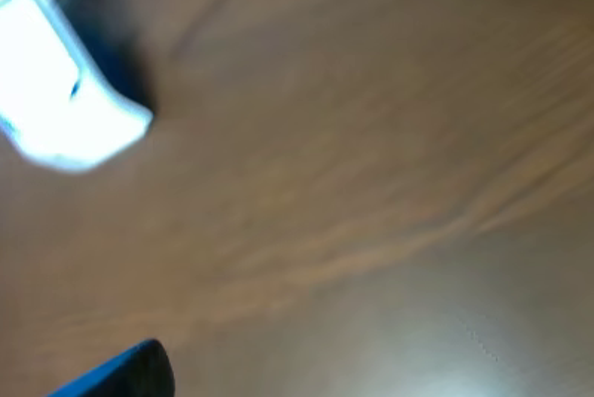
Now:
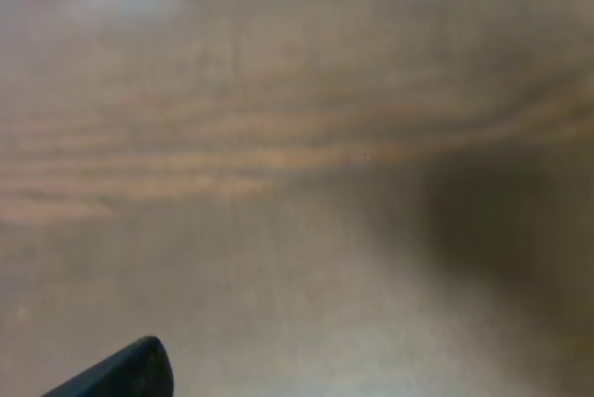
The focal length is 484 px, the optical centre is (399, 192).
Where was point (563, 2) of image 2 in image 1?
[490, 95]
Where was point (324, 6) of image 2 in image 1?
[299, 138]
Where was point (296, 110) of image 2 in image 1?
[302, 234]
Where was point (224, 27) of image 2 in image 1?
[228, 171]
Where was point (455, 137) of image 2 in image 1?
[424, 236]
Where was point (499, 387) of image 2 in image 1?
out of view
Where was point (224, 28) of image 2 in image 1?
[229, 173]
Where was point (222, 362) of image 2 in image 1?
out of view
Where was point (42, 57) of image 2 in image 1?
[104, 222]
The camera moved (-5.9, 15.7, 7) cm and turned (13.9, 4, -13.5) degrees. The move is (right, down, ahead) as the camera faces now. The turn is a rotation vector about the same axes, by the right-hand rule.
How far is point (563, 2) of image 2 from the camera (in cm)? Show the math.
In image 1: (490, 95)
Lens distortion: small
Without the rotation = (490, 95) rotated by (-13.9, -4, 13.5) degrees = (460, 232)
Shift in y = 232 − 2 = 230 px
Pixels from centre = 232 − 192 = 40 px
Depth = (focal length × move down − pixels from centre × move ahead) ÷ shift = (484 × 15.7 − 40 × 7) ÷ 230 = (7598.8 − 280) ÷ 230 = 7318.8 ÷ 230 = 31.8 cm
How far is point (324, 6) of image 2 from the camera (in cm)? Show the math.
In image 1: (299, 138)
Lens distortion: small
Without the rotation = (299, 138) rotated by (-13.9, -4, 13.5) degrees = (266, 229)
Shift in y = 229 − 6 = 223 px
Pixels from centre = 229 − 192 = 37 px
Depth = (focal length × move down − pixels from centre × move ahead) ÷ shift = (484 × 15.7 − 37 × 7) ÷ 223 = (7598.8 − 259) ÷ 223 = 7339.8 ÷ 223 = 32.9 cm
